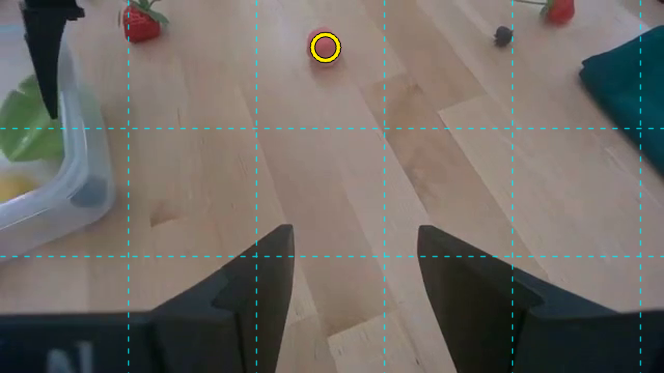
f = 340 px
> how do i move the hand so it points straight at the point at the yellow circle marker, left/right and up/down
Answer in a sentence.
It needs 0.6 in to the left and 2.6 in up.
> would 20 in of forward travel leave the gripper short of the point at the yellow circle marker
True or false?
false
